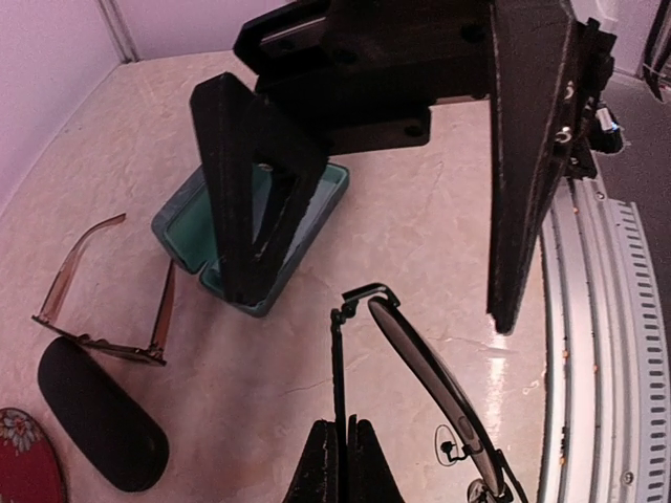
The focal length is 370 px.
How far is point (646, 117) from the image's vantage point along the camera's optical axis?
393 mm

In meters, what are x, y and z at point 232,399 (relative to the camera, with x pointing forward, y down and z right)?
(0.257, 0.111, -0.079)

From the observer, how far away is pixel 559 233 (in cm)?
30.9

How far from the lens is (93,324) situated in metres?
0.297

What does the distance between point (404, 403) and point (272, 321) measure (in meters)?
0.120

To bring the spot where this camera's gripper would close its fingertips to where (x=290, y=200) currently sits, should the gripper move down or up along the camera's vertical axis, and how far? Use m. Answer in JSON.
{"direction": "up", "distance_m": 0.071}

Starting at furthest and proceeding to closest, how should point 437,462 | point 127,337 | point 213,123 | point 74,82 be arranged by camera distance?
point 74,82 > point 127,337 > point 437,462 > point 213,123

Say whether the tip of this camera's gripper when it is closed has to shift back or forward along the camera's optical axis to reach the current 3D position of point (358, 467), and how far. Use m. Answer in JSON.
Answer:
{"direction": "back", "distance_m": 0.025}

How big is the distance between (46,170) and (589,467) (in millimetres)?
735

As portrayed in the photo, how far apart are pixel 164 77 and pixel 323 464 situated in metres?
0.634

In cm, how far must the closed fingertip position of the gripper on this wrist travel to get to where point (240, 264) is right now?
6.1

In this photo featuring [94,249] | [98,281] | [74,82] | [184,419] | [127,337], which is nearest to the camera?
[184,419]

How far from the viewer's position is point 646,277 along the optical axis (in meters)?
0.270

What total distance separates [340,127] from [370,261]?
18.0cm

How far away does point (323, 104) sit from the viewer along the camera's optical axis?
13.5 cm

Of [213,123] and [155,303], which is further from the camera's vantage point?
[155,303]

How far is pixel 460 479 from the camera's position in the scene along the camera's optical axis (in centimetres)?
21.3

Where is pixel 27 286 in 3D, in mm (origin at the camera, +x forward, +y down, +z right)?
(327, 40, -361)

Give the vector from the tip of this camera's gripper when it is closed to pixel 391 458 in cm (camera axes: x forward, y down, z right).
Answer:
(13.3, 9.1, 3.7)

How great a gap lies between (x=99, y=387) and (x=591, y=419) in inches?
14.99

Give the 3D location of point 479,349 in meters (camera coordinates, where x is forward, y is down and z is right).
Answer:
(0.262, 0.074, 0.109)

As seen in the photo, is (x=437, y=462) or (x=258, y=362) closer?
(x=437, y=462)

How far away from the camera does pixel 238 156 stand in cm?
11.5

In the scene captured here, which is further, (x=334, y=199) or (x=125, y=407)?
(x=334, y=199)

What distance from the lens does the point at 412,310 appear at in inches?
11.18

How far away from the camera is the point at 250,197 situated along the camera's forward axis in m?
0.118

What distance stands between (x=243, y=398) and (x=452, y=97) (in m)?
0.241
